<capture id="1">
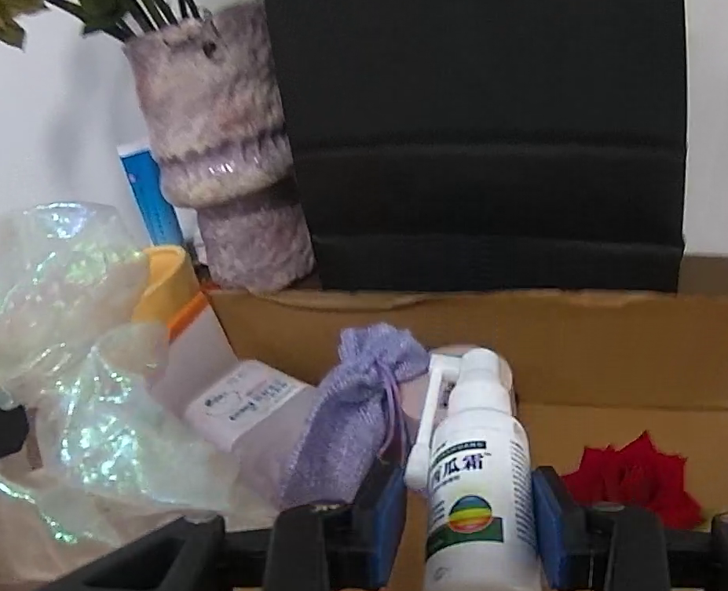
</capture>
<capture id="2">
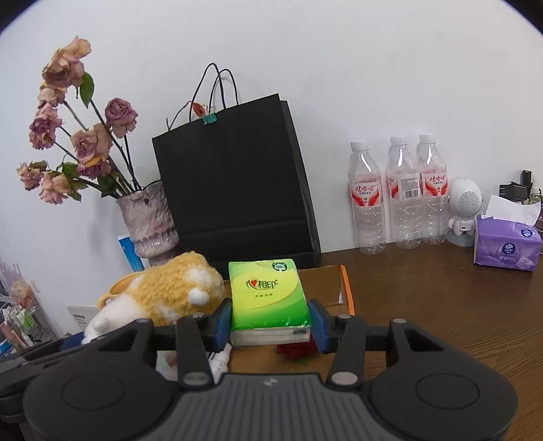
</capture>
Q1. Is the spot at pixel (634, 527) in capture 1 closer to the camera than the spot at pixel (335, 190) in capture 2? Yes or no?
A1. yes

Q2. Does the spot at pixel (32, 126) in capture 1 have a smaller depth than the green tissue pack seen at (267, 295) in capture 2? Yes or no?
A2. no

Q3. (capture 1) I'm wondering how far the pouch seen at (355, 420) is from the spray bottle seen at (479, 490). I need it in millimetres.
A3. approximately 121 mm

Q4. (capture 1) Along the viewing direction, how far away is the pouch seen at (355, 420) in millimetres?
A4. approximately 239 mm

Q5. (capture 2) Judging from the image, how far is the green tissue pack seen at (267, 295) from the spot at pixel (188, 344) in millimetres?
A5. approximately 76 mm

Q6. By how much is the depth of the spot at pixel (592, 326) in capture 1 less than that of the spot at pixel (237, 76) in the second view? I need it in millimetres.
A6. 157 mm

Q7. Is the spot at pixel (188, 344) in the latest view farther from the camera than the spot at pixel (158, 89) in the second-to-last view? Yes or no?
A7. no

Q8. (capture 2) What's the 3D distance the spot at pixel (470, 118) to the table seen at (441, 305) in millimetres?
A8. approximately 400 mm

